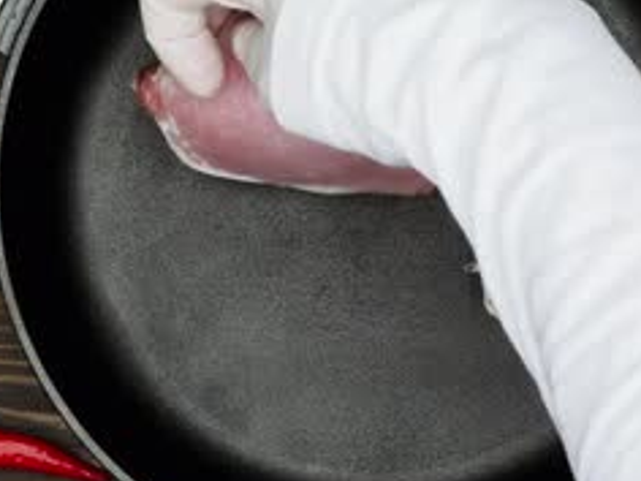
Out of pixel (359, 52) and pixel (85, 194), which one is the farther away? Answer: pixel (85, 194)
What's the range from the camera to the raw meat slice at pixel (256, 137) in m? Roughly is fine. Leave out the unit. Answer: 0.59
What distance separates pixel (332, 245) from the camera in m? Roughly is fine. Leave out the unit. Answer: 0.62
